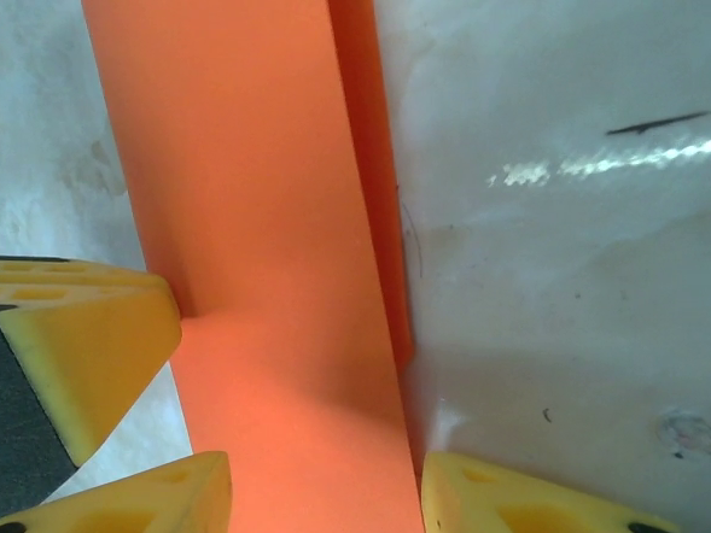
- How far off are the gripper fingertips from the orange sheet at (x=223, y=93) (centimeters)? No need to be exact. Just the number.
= 9
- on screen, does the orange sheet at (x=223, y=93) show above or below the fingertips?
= above
